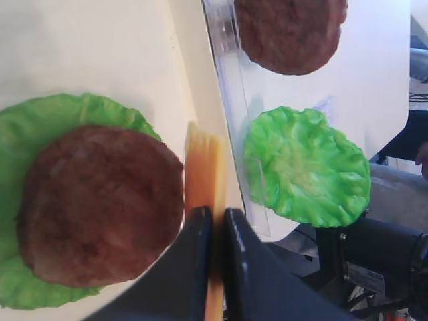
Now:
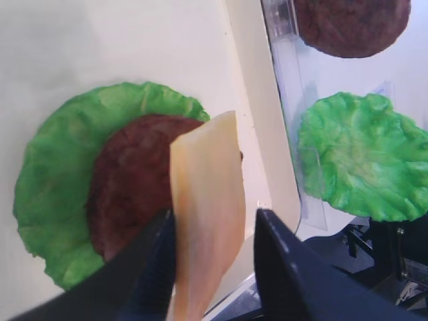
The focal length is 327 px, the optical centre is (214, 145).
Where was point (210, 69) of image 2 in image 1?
[155, 80]
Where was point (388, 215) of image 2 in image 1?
[325, 221]
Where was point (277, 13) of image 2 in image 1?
[223, 29]
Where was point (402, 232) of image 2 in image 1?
[344, 237]
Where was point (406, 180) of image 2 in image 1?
[340, 189]
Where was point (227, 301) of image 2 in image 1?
hidden
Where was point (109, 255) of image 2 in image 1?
[39, 268]
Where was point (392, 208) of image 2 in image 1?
[329, 214]
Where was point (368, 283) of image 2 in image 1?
[314, 286]
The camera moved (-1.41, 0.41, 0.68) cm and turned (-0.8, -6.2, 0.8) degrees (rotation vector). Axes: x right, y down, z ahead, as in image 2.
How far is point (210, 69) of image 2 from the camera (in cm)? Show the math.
Same point in image 1: (155, 80)
Lens distortion: small
Without the rotation = (155, 80) rotated by (0.8, 6.2, -0.8) degrees = (190, 77)
Shift in x = 190 - 210 = -20 px
Pixels from centre = 190 - 214 = -24 px
Depth = (focal length * move right - pixels from centre * move ahead) / shift = (327 * (-1.41) - (-24) * 0.68) / (-20) = (-461.07 - (-16.32)) / (-20) = -444.75 / (-20) = 22.2 cm
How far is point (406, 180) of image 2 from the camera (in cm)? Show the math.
Same point in image 1: (340, 189)
Lens distortion: small
Without the rotation = (340, 189) rotated by (0.8, 6.2, -0.8) degrees = (383, 184)
Shift in x = 383 - 406 = -23 px
Pixels from centre = 383 - 214 = 169 px
Depth = (focal length * move right - pixels from centre * move ahead) / shift = (327 * (-1.41) - 169 * 0.68) / (-23) = (-461.07 - 114.92) / (-23) = -575.99 / (-23) = 25.0 cm
